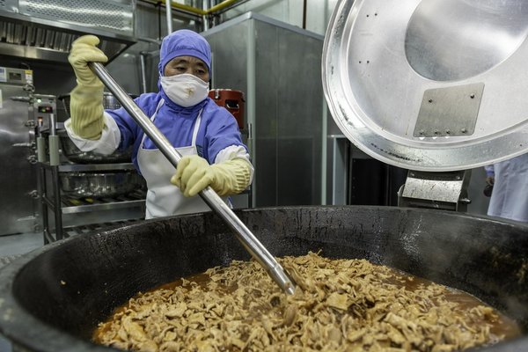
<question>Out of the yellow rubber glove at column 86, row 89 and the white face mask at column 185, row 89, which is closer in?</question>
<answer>the yellow rubber glove</answer>
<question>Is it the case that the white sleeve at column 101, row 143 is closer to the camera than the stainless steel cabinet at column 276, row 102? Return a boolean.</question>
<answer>true</answer>
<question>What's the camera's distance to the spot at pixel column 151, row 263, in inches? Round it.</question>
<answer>47 inches</answer>
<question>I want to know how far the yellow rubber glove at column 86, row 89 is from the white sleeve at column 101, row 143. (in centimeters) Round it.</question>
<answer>19 centimeters</answer>
